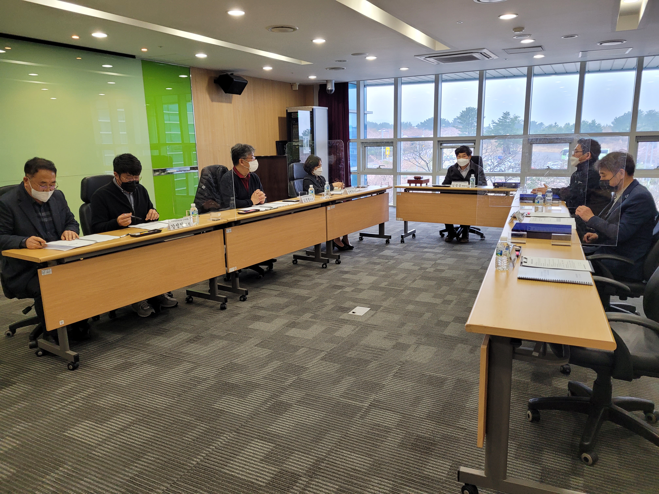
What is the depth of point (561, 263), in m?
2.38
